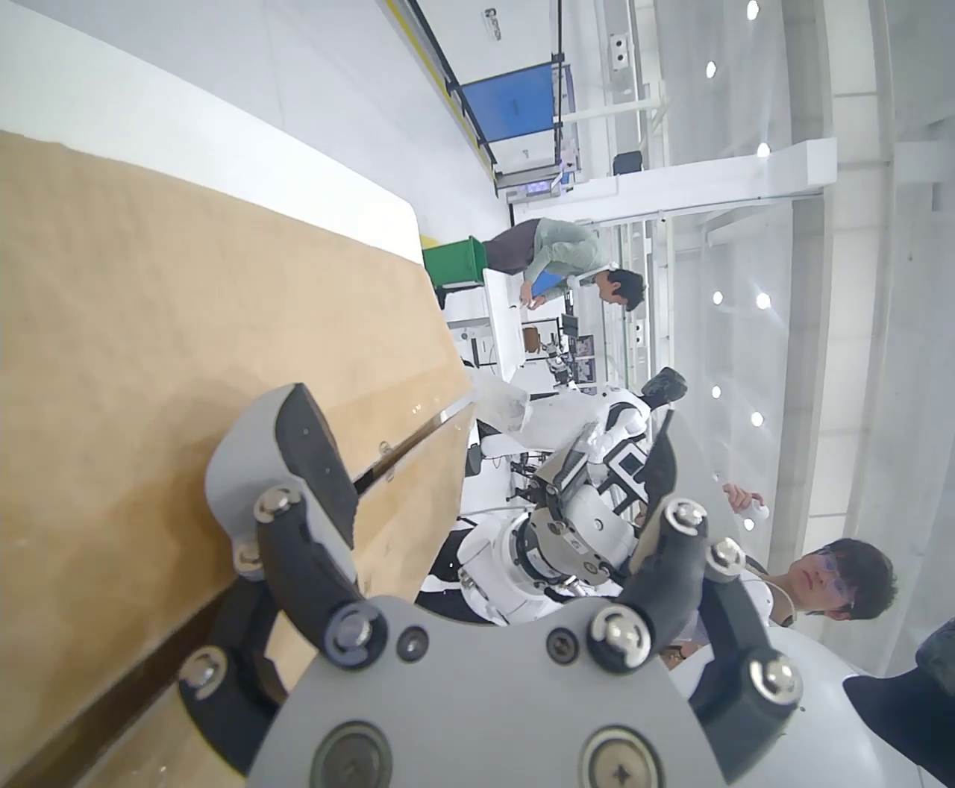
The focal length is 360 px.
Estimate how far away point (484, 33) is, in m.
2.704
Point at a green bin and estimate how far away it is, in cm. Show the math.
Position in the image: (452, 263)
Endpoints: (451, 243), (461, 282)
Apparent size = √((461 - 451)² + (282 - 243)²) = 40 px
Actual size ≈ 21.9 cm
Distance from the camera = focal length · actual size / apparent size = 360 · 21.9 / 40 = 197.1 cm
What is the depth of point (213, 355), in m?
0.104
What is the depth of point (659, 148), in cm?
481.3
